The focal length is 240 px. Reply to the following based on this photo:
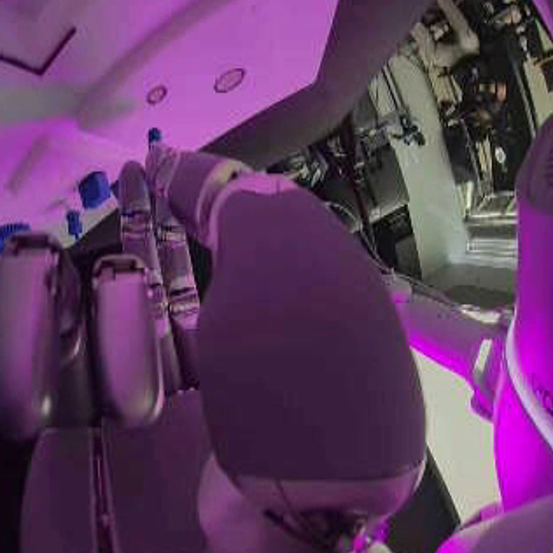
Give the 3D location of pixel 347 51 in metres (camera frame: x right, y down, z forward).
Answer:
(0.079, -0.171, 0.187)

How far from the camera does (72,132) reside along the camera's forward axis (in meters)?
0.085

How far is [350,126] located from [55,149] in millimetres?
651

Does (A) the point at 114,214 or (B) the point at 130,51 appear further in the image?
(A) the point at 114,214

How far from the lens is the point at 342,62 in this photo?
206 millimetres

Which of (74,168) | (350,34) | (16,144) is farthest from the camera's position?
(350,34)

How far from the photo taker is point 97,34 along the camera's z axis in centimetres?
5.1

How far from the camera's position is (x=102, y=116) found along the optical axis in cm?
8.9

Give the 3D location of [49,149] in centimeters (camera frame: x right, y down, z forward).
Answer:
(-12.5, -5.7, 8.2)

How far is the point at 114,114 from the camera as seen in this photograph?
9.5cm

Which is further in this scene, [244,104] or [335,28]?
[244,104]

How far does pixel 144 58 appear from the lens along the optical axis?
75 millimetres

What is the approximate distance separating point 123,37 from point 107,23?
0.035 ft

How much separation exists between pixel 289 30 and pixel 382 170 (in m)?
1.488

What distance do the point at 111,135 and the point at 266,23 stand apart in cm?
11.0

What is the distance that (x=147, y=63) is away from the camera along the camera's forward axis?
0.078 metres

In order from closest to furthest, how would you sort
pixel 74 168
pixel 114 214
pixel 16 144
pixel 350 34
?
1. pixel 16 144
2. pixel 74 168
3. pixel 350 34
4. pixel 114 214

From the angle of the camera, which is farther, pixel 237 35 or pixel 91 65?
pixel 237 35

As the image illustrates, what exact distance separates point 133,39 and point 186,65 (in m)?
0.034

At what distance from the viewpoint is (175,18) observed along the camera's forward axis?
0.068 meters

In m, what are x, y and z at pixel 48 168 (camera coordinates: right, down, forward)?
(-0.139, -0.053, 0.092)

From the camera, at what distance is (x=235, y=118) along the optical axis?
8.08 inches
